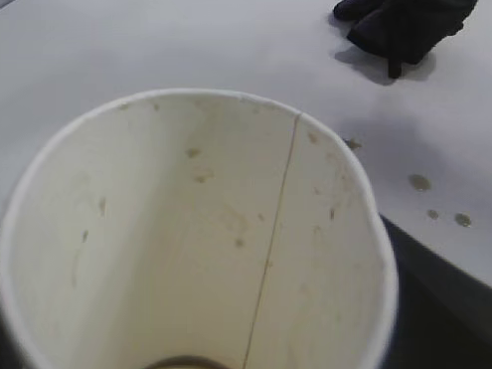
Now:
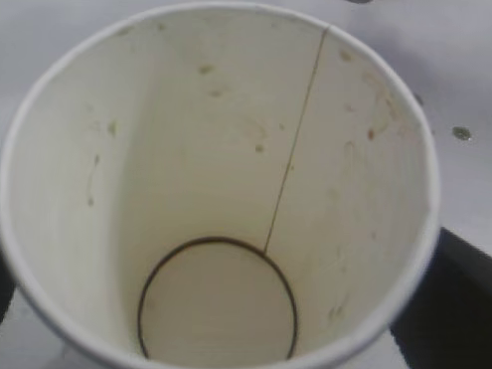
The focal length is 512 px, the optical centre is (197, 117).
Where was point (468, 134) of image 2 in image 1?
[469, 221]
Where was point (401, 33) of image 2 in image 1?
[416, 118]
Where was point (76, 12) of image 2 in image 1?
[123, 59]
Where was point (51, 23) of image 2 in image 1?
[99, 66]
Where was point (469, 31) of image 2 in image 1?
[480, 124]
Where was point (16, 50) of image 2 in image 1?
[66, 87]
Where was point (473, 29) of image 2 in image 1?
[484, 123]
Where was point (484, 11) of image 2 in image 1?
out of view
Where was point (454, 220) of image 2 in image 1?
hidden
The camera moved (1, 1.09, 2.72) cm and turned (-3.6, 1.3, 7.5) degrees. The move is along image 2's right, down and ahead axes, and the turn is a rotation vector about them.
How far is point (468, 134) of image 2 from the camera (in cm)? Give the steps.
Match in image 1: (469, 221)
Lens distortion: small
With the camera's turn undone = (469, 221) rotated by (3.6, -1.3, -7.5) degrees = (461, 152)
Shift in y = 152 − 134 = 18 px
Pixels from centre = 152 − 117 = 35 px
Depth = (focal length × move down − pixels from centre × move ahead) / shift = (512 × 1.09 − 35 × 2.72) / 18 = (558.08 − 95.2) / 18 = 462.88 / 18 = 25.7 cm
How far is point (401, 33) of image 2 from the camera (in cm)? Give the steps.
Match in image 1: (416, 118)
Lens distortion: small
With the camera's turn undone = (416, 118) rotated by (3.6, -1.3, -7.5) degrees = (399, 58)
Shift in y = 58 − 33 = 25 px
Pixels from centre = 58 − 117 = -59 px
Depth = (focal length × move down − pixels from centre × move ahead) / shift = (512 × 1.09 − (-59) × 2.72) / 25 = (558.08 − (-160.48)) / 25 = 718.56 / 25 = 28.7 cm
